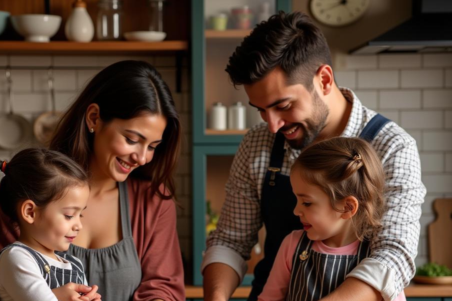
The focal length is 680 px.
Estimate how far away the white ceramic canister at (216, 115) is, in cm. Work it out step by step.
Endpoints: (218, 102), (218, 131)
True size ≈ 15.6 cm
Apparent size = 131 − 102 = 29 px
Distance = focal length × true size / apparent size = 680 × 15.6 / 29 = 365.8 cm
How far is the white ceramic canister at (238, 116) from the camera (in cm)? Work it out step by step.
Endpoints: (238, 101), (238, 130)
True size ≈ 16.0 cm
Apparent size = 130 − 101 = 29 px
Distance = focal length × true size / apparent size = 680 × 16.0 / 29 = 375.2 cm
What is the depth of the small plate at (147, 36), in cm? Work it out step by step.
Endpoints: (123, 36), (166, 36)
True size ≈ 23.7 cm
Apparent size = 166 − 123 = 43 px
Distance = focal length × true size / apparent size = 680 × 23.7 / 43 = 374.8 cm
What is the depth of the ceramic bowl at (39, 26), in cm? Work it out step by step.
Endpoints: (10, 20), (61, 20)
True size ≈ 28.7 cm
Apparent size = 61 − 10 = 51 px
Distance = focal length × true size / apparent size = 680 × 28.7 / 51 = 382.7 cm
